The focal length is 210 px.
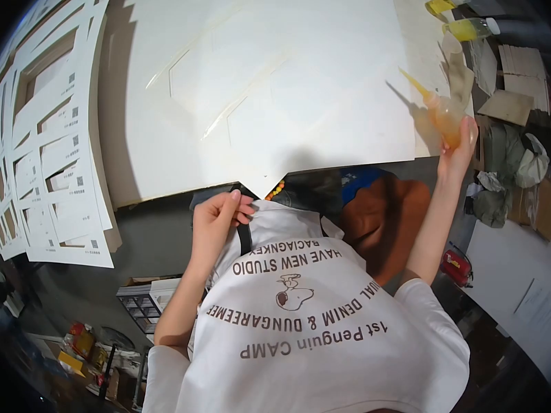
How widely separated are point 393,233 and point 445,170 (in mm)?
386

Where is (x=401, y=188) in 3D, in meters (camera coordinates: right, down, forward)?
(0.448, -0.063, 0.658)

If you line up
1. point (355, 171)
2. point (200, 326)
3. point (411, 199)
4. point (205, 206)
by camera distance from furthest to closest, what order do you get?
point (355, 171), point (411, 199), point (205, 206), point (200, 326)

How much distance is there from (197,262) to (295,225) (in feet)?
0.556

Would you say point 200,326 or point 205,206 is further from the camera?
point 205,206

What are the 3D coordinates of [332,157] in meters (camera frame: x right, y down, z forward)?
(0.084, -0.073, 0.304)

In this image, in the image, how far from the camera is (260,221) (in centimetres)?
35.5

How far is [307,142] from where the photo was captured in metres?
0.292

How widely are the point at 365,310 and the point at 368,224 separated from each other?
50.7cm

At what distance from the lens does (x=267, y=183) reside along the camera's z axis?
0.310 metres

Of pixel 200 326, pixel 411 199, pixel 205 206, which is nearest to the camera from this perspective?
pixel 200 326

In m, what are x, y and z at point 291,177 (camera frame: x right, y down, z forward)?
(0.032, -0.057, 0.414)

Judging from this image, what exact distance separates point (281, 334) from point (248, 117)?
271 mm

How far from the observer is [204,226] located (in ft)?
0.930

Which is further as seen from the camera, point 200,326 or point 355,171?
point 355,171

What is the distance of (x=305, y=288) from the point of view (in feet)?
0.750

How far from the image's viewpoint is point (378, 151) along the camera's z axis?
0.317 m

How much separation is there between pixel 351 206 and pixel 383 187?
14.8cm

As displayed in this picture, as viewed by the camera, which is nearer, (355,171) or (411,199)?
(411,199)

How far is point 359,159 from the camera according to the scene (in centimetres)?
31.7

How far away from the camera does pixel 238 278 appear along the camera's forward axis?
0.252m

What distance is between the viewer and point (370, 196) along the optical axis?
706mm

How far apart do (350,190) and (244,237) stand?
63.6 centimetres
